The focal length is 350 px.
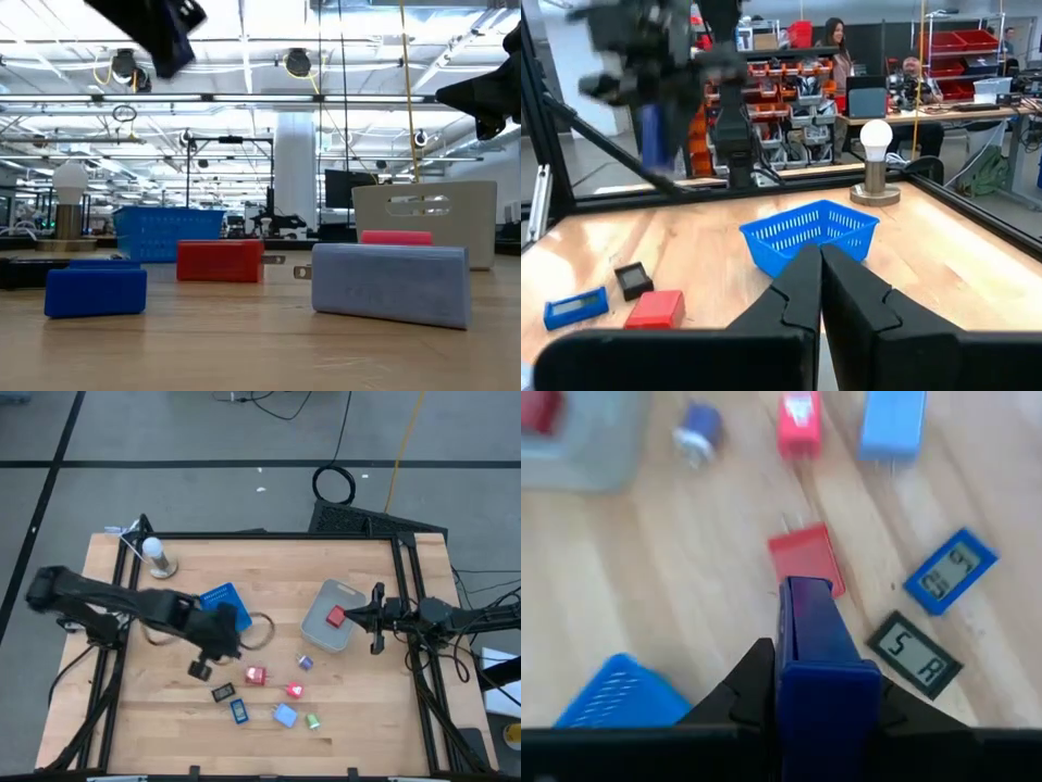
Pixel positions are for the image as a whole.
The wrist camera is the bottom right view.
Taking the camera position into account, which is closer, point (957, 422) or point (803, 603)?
point (803, 603)

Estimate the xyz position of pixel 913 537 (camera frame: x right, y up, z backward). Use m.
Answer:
(0.105, 0.040, -0.289)

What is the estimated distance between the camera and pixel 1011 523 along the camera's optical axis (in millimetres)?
286

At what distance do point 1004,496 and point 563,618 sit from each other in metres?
0.384

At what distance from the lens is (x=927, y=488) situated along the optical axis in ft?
0.964

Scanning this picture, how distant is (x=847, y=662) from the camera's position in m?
0.063

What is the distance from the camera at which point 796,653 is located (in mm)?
68

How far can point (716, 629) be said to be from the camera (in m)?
0.289

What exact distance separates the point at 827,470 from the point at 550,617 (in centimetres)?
27.7

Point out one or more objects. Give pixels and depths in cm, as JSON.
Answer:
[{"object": "dark blue block", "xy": [819, 652], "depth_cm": 6.8}]

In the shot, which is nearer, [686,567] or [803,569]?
[803,569]

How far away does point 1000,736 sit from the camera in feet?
0.120

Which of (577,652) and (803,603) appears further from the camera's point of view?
(577,652)

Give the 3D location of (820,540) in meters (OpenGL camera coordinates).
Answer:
(0.028, 0.034, -0.265)

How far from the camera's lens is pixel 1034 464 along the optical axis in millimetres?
291

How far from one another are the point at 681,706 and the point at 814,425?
0.751 feet

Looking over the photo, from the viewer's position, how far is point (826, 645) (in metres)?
0.071

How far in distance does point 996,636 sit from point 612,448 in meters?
0.333
